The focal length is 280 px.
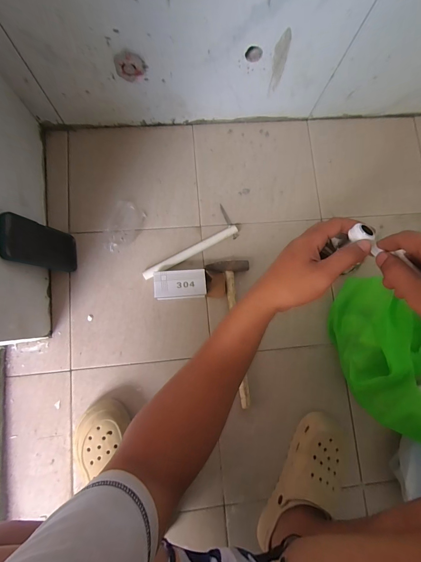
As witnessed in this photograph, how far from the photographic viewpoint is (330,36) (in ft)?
1.649

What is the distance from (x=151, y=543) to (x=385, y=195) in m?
0.821

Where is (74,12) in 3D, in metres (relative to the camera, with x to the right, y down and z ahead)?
(-0.206, -0.407, 0.419)

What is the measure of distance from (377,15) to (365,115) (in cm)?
27.6

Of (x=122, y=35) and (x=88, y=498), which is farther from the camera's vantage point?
(x=122, y=35)

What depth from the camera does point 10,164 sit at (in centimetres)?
50.8

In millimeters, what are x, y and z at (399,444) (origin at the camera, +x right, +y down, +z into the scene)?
(402, 347, 586)

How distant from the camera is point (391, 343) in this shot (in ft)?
1.485

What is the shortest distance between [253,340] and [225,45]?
1.714 feet

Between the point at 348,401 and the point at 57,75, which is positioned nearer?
the point at 57,75

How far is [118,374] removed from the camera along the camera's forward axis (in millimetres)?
589

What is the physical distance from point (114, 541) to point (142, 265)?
18.69 inches

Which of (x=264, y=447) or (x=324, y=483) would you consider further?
(x=264, y=447)

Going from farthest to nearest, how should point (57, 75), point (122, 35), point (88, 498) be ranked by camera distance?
point (57, 75), point (122, 35), point (88, 498)

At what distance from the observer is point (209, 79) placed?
1.848 ft

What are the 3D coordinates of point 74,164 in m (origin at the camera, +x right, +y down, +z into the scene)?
(-0.316, -0.272, 0.644)

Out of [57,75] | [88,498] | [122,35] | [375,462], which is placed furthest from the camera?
[375,462]

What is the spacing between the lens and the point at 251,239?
0.656 m

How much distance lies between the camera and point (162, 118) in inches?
25.62

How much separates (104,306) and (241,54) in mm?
567

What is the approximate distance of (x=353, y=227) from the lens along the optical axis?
0.314m

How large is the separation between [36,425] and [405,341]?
2.300 ft

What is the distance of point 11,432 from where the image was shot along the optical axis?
545 mm
